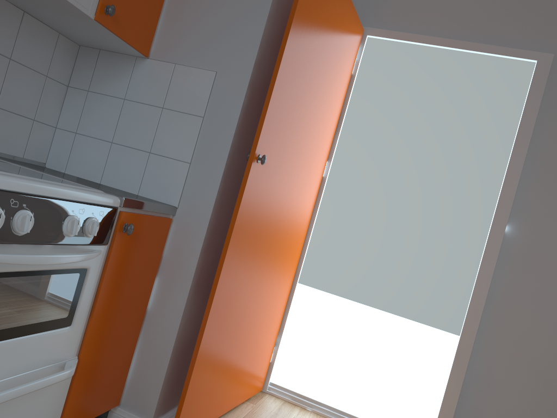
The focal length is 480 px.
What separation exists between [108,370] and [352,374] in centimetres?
622

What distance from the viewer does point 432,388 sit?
25.5ft

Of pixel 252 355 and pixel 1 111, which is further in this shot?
pixel 252 355

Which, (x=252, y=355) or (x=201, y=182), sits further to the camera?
(x=252, y=355)

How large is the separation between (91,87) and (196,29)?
20.5 inches

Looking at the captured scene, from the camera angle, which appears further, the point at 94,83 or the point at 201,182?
the point at 94,83

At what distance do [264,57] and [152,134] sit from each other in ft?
1.78

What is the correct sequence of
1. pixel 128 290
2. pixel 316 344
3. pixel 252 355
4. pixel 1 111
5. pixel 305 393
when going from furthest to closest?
pixel 316 344, pixel 305 393, pixel 252 355, pixel 1 111, pixel 128 290

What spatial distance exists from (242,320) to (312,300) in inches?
452

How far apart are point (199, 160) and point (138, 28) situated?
0.57 metres

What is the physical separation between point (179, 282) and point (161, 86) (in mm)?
786

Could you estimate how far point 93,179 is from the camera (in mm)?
2000

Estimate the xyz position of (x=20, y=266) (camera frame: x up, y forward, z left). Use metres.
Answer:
(-0.16, 1.20, 0.61)

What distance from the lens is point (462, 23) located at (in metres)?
2.51

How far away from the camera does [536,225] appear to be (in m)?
2.32

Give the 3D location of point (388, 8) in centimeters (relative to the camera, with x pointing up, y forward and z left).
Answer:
(106, 263, -68)

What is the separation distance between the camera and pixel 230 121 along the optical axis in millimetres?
1845

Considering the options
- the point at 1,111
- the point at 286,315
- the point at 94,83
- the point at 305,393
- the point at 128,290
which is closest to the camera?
the point at 128,290

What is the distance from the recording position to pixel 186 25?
194 centimetres

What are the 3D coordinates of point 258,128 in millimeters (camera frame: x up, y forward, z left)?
(280, 1793, 22)

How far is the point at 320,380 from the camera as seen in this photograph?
6.58 meters

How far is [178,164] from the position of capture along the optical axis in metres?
1.89

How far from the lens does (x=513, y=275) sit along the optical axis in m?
2.32
